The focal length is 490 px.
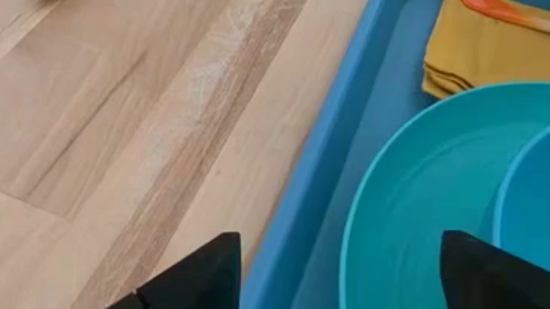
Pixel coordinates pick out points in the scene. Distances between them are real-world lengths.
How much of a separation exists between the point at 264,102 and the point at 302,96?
23 millimetres

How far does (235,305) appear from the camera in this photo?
0.320 feet

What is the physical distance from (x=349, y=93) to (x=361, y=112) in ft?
0.07

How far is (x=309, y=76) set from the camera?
11.79 inches

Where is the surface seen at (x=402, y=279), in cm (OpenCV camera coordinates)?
(5.8, 5.7, 22.0)

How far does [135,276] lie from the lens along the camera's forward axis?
22.2 cm

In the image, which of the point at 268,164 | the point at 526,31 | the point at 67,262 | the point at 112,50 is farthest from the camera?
the point at 526,31

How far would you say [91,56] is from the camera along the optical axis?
29.3 centimetres

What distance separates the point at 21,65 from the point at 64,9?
0.165ft

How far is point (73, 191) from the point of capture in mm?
243

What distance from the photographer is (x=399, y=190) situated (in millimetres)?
236

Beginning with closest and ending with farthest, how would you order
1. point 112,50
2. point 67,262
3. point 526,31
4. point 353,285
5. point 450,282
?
point 450,282 < point 353,285 < point 67,262 < point 112,50 < point 526,31

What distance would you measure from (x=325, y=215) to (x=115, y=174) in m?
0.11

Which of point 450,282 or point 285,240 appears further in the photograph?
point 285,240

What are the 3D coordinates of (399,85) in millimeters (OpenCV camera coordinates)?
(76, -42, 300)

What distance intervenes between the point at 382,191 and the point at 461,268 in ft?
0.45

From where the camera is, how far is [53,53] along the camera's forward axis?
0.29 meters

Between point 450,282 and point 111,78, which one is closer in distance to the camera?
point 450,282

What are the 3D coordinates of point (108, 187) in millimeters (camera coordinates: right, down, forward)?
(-82, 16, 246)

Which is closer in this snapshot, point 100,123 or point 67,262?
point 67,262

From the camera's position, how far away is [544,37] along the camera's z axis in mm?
329

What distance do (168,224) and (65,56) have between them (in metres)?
0.13

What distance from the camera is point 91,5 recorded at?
31.7 cm
